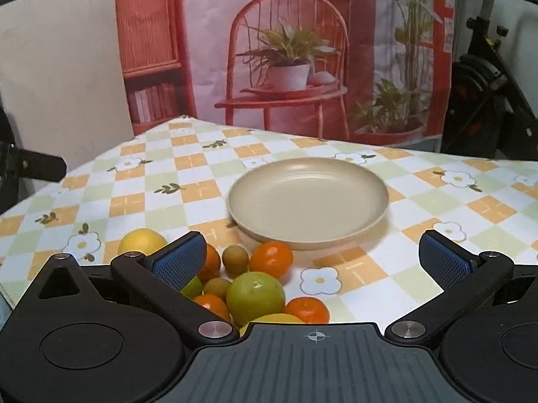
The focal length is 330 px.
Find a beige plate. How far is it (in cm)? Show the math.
Pixel: (311, 203)
Edge pixels: (227, 203), (388, 203)
Apparent span = 388 - 227 = 161 px
Physical span: about 19.0 cm
Distance = focal length * physical span / apparent span = 330 * 19.0 / 161 = 38.9 cm
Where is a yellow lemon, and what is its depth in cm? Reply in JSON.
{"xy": [145, 241], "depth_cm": 26.6}
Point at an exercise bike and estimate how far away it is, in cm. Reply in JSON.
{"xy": [490, 116], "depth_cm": 123.0}
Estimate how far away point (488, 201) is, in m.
0.40
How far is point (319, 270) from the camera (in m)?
0.31
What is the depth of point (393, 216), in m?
0.39
